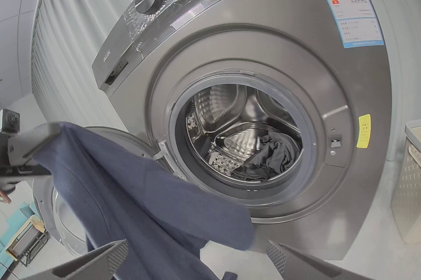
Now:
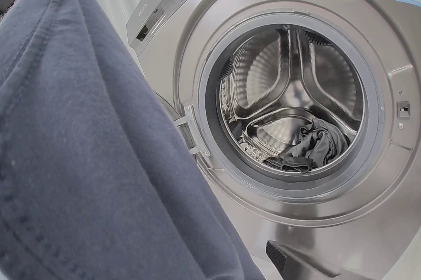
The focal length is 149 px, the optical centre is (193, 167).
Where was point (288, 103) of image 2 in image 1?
[248, 115]
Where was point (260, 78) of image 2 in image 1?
[221, 97]
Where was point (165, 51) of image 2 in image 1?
[135, 97]
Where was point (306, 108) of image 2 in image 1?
[264, 120]
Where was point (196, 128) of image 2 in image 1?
[171, 159]
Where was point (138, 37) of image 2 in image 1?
[107, 81]
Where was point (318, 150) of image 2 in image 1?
[275, 158]
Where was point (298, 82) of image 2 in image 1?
[255, 98]
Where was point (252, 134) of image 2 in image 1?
[221, 144]
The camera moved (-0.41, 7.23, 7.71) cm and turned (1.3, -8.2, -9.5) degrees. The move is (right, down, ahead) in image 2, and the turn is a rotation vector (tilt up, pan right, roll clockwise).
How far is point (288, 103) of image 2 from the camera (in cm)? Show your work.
Match in image 1: (248, 115)
Lens distortion: too large to triangulate
Depth by eye ≈ 40.5 cm
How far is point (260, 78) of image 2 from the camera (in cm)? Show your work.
Match in image 1: (221, 97)
Lens distortion: too large to triangulate
Depth by eye ≈ 42.3 cm
